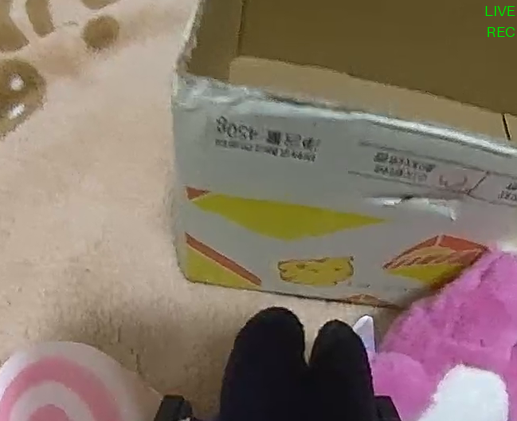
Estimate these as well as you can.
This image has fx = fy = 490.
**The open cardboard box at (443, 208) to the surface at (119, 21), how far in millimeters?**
247 mm

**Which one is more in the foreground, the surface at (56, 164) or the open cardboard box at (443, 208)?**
the open cardboard box at (443, 208)

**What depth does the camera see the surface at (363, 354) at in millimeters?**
98 mm

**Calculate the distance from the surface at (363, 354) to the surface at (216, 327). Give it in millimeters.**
103 mm

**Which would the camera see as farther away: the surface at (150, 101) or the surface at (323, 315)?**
the surface at (150, 101)

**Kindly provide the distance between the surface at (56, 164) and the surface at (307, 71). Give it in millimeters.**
145 mm

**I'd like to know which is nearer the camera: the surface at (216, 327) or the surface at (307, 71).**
the surface at (216, 327)

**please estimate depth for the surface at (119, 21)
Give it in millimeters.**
294 mm

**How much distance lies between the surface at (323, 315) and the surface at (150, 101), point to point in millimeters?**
146 mm

